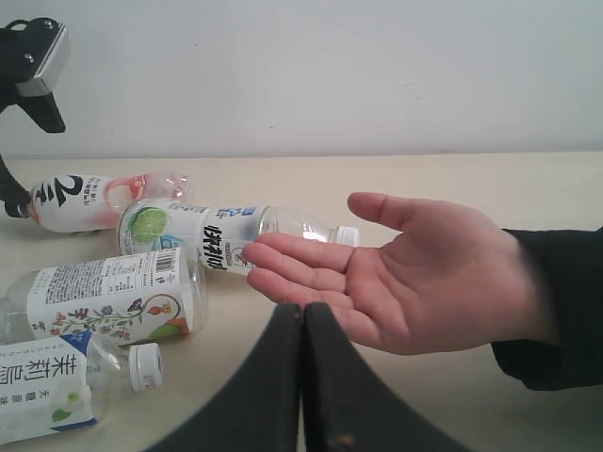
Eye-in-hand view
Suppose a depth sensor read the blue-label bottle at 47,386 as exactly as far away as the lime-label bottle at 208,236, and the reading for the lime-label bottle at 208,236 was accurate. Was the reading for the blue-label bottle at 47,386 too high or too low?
too high
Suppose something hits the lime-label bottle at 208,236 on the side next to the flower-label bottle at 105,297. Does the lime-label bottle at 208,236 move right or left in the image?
right
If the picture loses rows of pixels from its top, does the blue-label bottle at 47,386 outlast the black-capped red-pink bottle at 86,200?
yes
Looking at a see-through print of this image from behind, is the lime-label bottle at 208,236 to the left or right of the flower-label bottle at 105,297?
left
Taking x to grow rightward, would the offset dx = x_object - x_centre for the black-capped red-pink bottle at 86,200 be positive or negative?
negative
